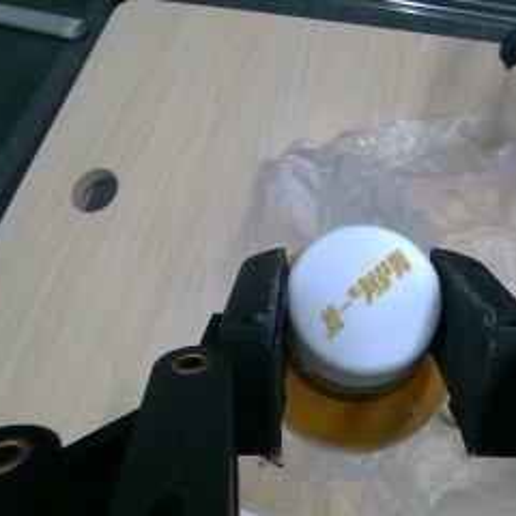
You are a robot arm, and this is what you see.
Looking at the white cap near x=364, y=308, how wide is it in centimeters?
3.0 cm.

